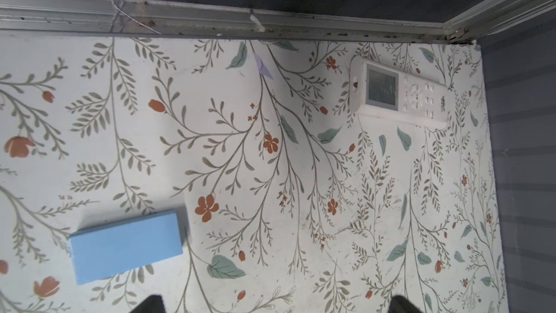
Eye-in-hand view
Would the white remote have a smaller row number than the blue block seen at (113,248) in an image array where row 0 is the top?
yes
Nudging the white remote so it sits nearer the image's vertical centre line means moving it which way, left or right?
left
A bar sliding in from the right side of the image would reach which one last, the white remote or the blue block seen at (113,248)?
the blue block
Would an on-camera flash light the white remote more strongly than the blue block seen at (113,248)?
no
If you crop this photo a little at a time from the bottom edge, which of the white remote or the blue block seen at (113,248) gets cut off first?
the blue block
